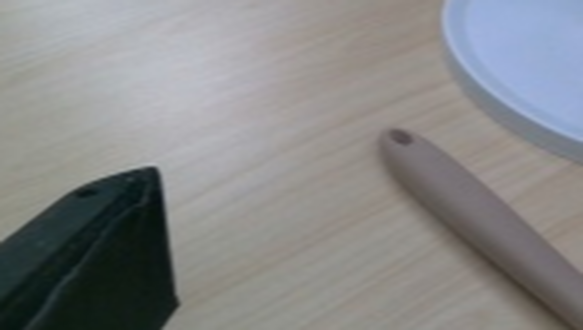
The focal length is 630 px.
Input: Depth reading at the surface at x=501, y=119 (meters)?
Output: Depth: 0.285 m.
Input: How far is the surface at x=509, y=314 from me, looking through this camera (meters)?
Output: 0.215 m from the camera.
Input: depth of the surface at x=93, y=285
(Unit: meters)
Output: It's 0.076 m away.
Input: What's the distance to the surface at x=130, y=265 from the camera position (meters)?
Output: Maybe 0.084 m.
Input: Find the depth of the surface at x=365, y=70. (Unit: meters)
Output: The surface at x=365, y=70 sits about 0.322 m away.
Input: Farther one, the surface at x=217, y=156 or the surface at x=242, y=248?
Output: I'd go with the surface at x=217, y=156.
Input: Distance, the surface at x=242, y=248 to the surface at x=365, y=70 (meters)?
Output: They're about 0.126 m apart.
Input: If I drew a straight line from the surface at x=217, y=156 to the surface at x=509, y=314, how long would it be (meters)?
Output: My estimate is 0.140 m.
